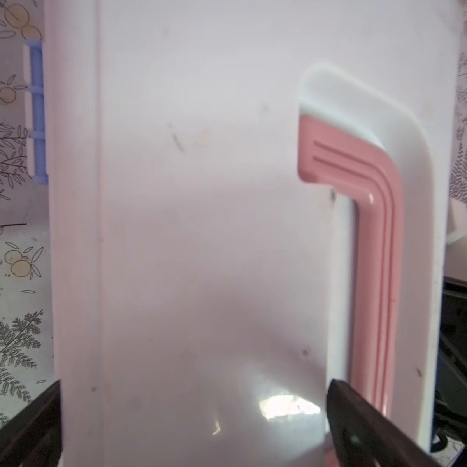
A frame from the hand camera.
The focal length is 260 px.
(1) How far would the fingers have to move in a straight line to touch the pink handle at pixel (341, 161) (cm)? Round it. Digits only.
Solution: 9
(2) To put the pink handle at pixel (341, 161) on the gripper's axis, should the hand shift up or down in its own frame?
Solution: up
